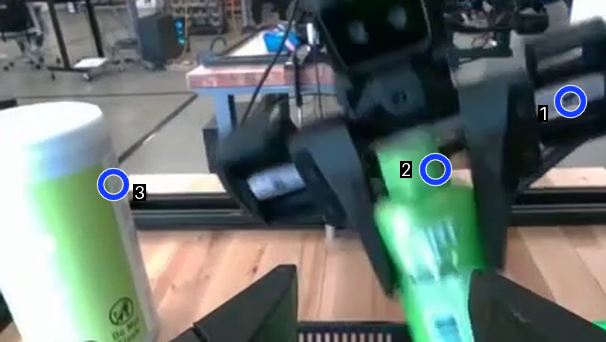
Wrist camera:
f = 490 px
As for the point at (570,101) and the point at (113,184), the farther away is the point at (113,184).
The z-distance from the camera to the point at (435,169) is 17.7 cm.
